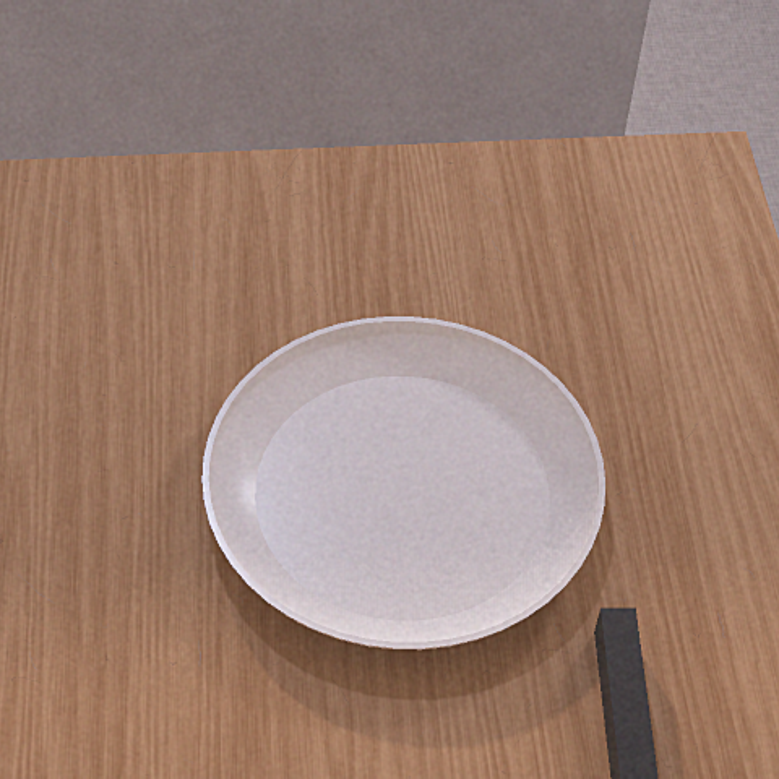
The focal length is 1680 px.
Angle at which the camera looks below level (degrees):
52
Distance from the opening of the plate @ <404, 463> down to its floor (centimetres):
1.8
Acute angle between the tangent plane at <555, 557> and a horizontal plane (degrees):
34
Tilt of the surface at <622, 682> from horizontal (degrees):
0
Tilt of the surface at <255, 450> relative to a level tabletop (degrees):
28
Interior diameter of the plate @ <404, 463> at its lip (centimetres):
18.6
